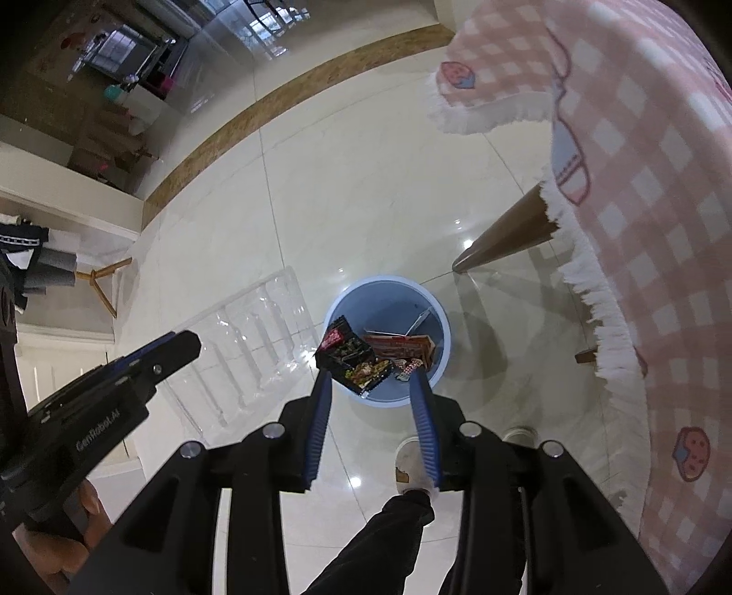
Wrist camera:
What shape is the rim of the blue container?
The rim of the blue container is round.
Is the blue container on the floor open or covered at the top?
Open at the top
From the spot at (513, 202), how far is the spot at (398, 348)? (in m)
0.543 metres
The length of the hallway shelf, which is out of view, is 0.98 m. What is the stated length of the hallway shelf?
0.98 m
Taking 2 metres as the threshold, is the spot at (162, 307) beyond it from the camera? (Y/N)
N
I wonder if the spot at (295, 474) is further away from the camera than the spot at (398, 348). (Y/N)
N
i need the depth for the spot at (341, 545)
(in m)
0.741 metres
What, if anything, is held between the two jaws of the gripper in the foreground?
Nothing is held between the two jaws of the gripper.
